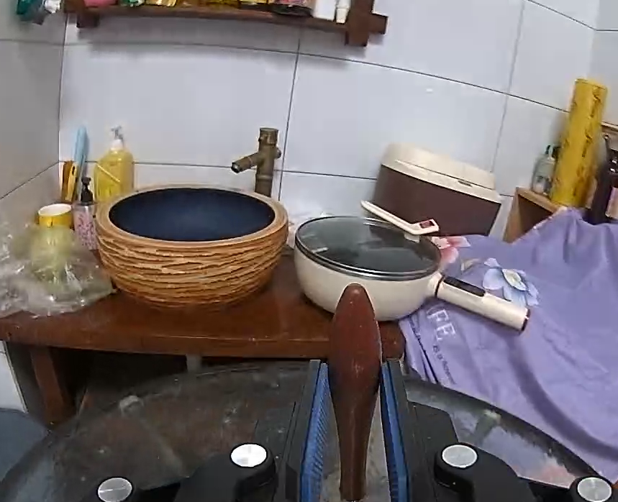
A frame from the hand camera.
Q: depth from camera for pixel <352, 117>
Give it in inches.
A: around 42.4 in
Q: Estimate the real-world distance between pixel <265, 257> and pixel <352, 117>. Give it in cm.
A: around 49.0 cm
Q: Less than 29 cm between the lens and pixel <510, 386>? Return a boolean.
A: false
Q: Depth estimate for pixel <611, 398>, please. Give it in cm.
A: around 62.0 cm
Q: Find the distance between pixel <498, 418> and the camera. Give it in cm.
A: around 58.0 cm
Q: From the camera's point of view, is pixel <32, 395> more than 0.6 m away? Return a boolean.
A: true
